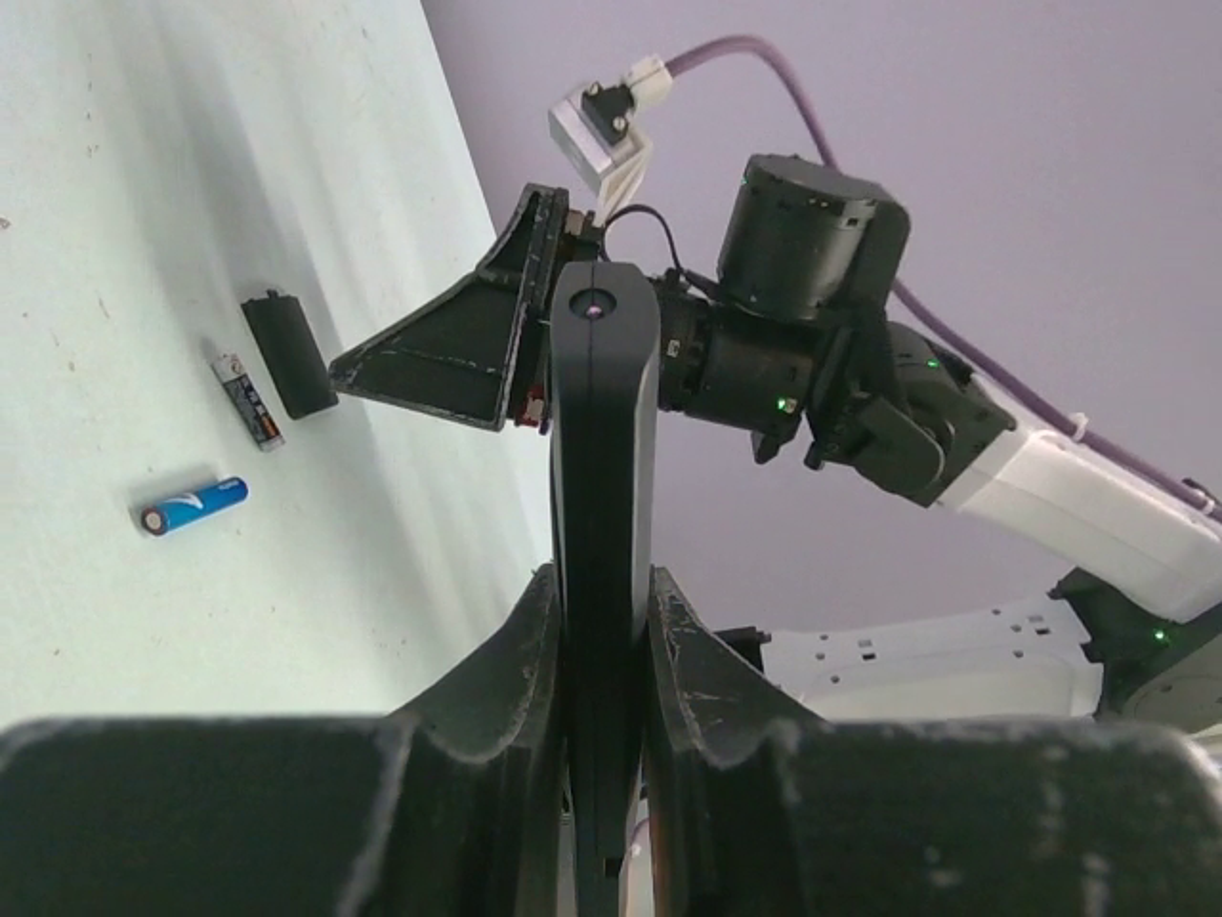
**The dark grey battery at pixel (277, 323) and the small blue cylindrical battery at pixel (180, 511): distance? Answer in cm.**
11.9

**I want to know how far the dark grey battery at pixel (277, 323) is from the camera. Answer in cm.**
34.3

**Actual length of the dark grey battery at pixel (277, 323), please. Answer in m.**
0.056

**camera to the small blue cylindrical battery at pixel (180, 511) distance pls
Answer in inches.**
10.1

